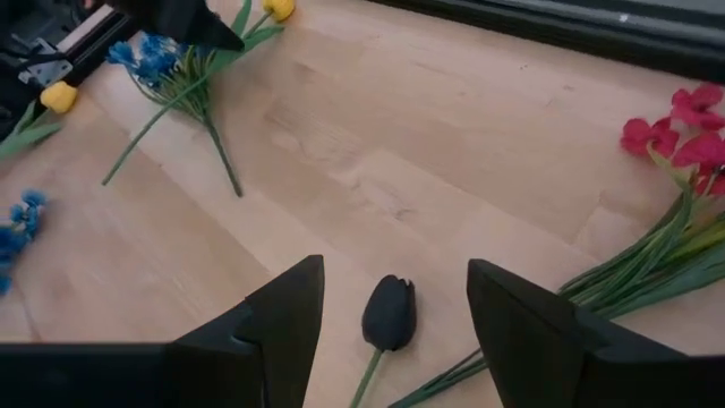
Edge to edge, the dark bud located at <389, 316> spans 33 millimetres.
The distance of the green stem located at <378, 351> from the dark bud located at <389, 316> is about 28 millimetres.
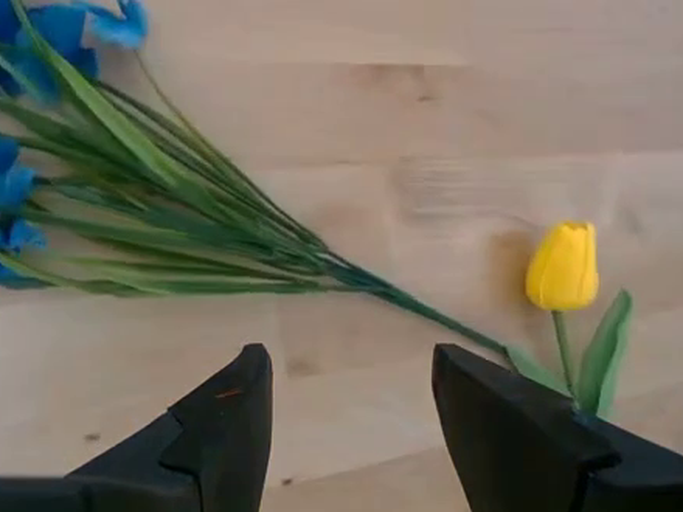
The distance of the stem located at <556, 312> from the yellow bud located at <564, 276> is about 37 millimetres.
